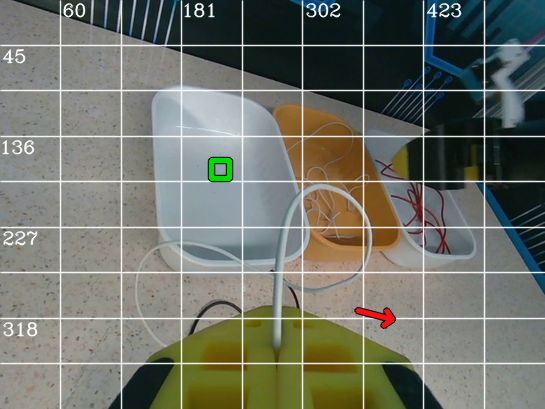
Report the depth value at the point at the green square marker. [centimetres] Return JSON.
{"result_cm": 44.6}
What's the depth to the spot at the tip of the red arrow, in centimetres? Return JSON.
{"result_cm": 44.0}
